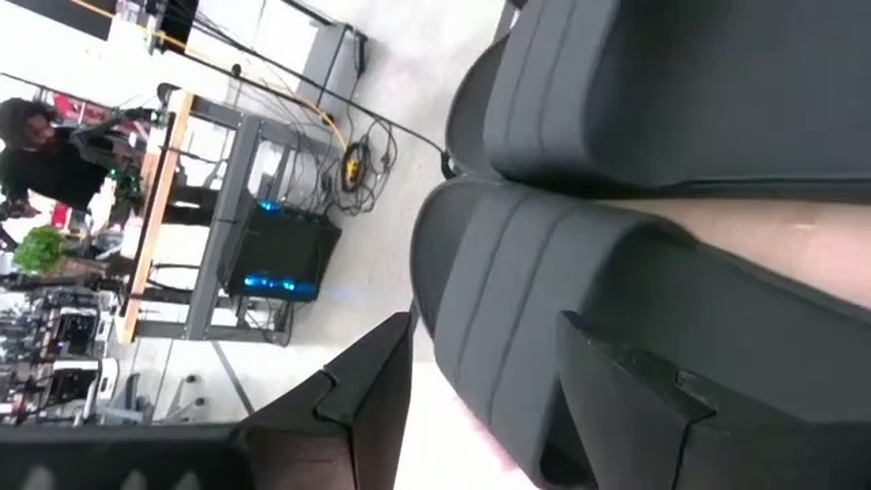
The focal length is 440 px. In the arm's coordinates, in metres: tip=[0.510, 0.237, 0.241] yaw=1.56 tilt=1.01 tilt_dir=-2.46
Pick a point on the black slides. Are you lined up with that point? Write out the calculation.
Black slides: pixel (504, 287)
Where the gripper would land if it went straight down: (589, 348)
Offset right in the picture ~ -0.017 m
Offset up in the picture ~ 0.020 m
Picture right, in the arm's axes = (cos(yaw), sin(yaw)) = (cos(1.56), sin(1.56)) = (0.011, 1.000)
Picture up, in the arm's axes = (-sin(yaw), cos(yaw)) = (-1.000, 0.011)
Move = offset right * picture right + offset up * picture up = -0.017 * (0.011, 1.000) + 0.020 * (-1.000, 0.011) = (-0.020, -0.017) m
Goal = tip + move = (0.510, 0.237) + (-0.020, -0.017) = (0.490, 0.220) m
Length of the move = sqrt((-0.020)**2 + (-0.017)**2) = 0.026 m
Lined up (within 0.02 m)? 0.026 >= 0.02, so no
